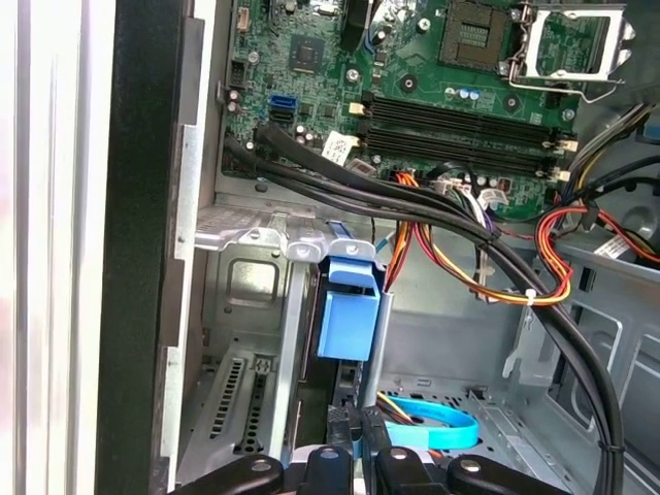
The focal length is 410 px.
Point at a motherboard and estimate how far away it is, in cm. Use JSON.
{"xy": [408, 83], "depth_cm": 27.5}
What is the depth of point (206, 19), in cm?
12.5
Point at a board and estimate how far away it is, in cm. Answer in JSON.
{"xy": [290, 54], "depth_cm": 26.6}
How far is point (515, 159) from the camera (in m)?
0.287
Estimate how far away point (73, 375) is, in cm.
13.6
